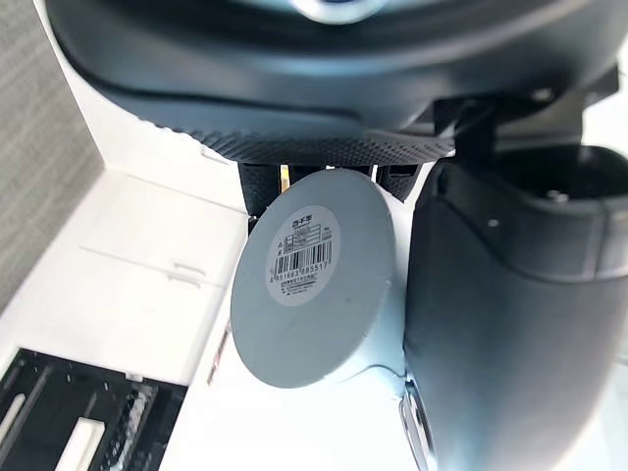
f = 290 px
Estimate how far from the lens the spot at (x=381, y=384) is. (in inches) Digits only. 2.8
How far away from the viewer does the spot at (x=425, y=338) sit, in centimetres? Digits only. 6.2
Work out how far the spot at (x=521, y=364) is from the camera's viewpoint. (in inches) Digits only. 1.9
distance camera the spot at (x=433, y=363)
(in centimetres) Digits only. 6.2
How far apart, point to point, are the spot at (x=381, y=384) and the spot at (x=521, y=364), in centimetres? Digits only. 3.3
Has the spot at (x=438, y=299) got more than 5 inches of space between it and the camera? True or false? False
